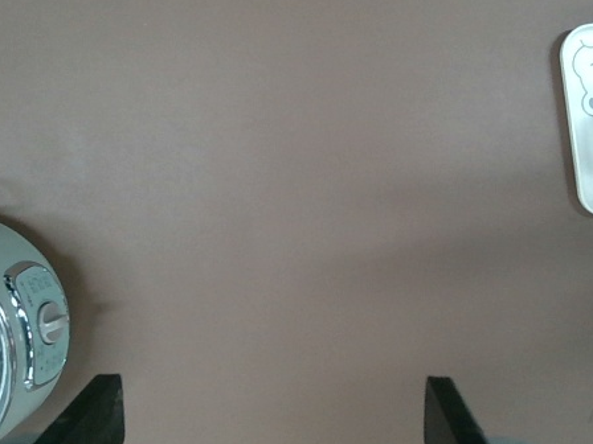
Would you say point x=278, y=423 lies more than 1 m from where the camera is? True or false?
False

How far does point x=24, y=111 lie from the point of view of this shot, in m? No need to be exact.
About 0.56 m

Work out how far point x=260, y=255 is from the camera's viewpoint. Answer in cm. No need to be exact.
About 58 cm

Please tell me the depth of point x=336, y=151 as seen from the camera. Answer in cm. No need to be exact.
About 58 cm

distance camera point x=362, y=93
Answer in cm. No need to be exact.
About 57 cm

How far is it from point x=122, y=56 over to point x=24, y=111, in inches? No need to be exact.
About 5 in

